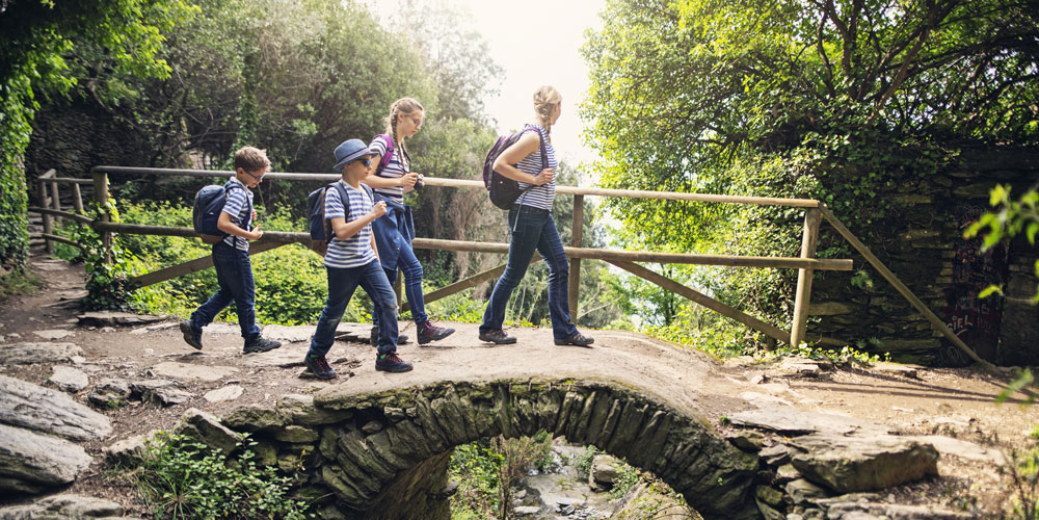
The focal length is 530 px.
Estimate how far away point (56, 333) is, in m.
4.461
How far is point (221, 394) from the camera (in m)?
3.547
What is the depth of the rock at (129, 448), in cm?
301.6
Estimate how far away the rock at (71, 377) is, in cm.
359.0
